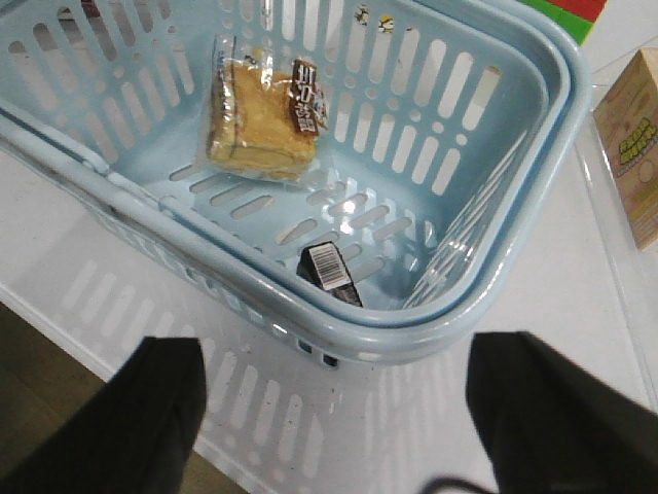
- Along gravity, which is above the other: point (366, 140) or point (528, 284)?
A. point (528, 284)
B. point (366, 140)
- B. point (366, 140)
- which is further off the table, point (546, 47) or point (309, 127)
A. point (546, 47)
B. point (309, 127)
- A. point (546, 47)
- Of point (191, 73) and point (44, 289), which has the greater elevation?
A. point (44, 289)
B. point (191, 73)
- B. point (191, 73)
